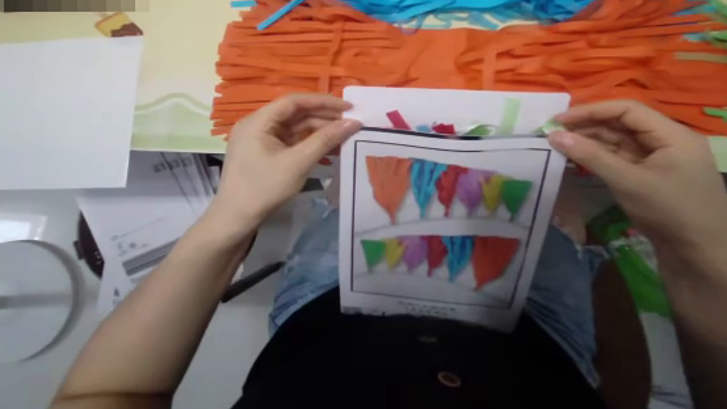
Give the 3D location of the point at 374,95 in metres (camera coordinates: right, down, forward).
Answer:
(0.008, -0.099, 0.280)

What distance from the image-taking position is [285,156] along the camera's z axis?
0.872 ft

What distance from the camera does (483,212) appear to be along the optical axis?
32.7cm

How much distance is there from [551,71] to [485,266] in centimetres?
21.9

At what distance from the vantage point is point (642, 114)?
0.848 ft

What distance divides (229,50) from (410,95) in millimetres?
222

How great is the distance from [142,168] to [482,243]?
23.34 inches

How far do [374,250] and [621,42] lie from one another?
1.019ft

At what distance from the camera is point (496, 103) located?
0.276 metres

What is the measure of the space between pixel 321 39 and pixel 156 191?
1.643 ft

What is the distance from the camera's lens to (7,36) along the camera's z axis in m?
0.382

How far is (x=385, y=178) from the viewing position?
31.3 centimetres

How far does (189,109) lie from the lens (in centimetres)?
38.8

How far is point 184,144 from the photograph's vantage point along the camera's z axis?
0.391 meters

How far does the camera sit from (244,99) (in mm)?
376

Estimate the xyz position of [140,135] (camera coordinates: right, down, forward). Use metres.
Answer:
(-0.223, -0.087, 0.394)

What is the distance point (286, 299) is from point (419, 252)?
28.6 cm

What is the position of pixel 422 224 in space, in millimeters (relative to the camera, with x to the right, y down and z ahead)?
(43, 17, 338)
